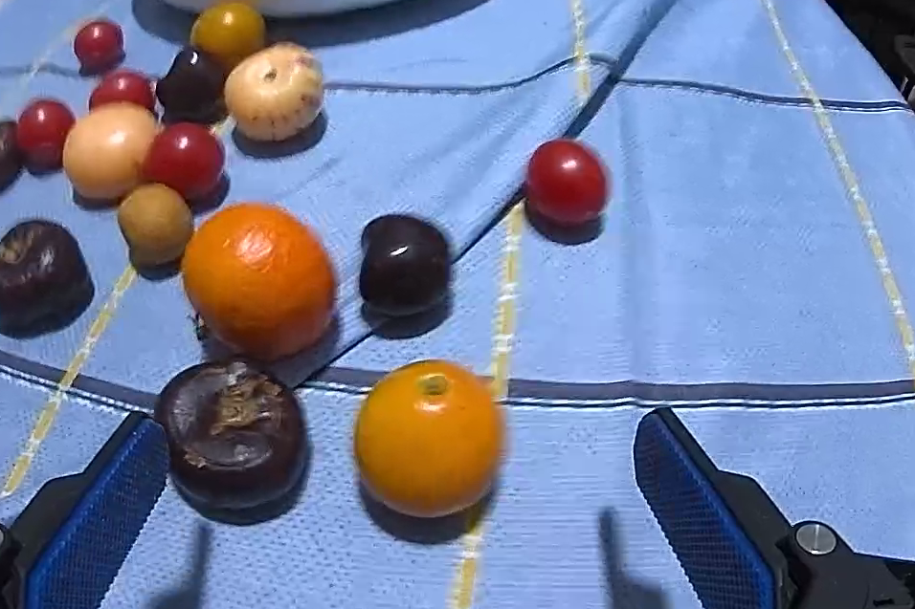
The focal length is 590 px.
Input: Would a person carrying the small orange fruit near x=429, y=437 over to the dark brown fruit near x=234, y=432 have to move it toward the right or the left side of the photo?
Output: left
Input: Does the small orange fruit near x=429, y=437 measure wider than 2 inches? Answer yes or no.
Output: no
